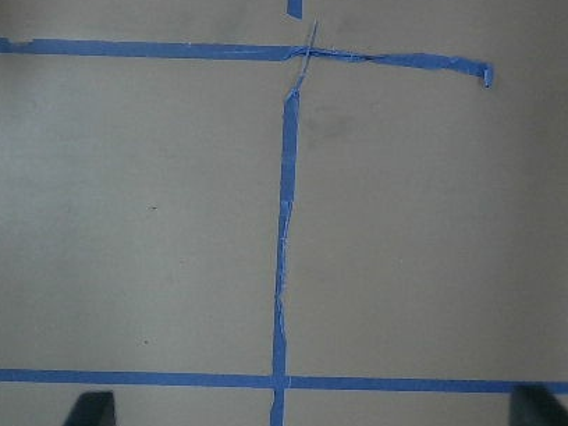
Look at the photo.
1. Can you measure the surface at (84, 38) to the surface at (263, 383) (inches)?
approximately 10.9 inches
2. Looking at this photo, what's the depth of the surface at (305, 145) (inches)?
approximately 17.5 inches
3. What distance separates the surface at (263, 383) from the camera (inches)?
approximately 19.1 inches
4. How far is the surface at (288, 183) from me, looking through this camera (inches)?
approximately 17.7 inches
